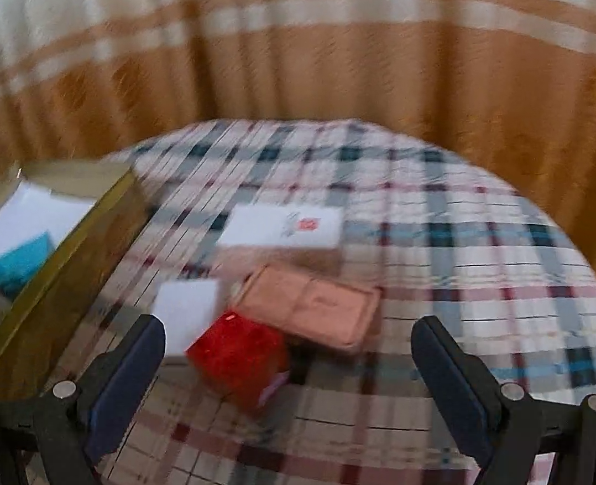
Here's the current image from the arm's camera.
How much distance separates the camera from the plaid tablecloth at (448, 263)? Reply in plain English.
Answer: Approximately 204 millimetres.
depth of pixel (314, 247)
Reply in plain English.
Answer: It's roughly 198 millimetres from the lens.
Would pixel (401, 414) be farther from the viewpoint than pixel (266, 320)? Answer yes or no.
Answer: no
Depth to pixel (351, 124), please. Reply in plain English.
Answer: Roughly 355 millimetres from the viewpoint.
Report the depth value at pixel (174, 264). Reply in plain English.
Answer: Its depth is about 232 millimetres.
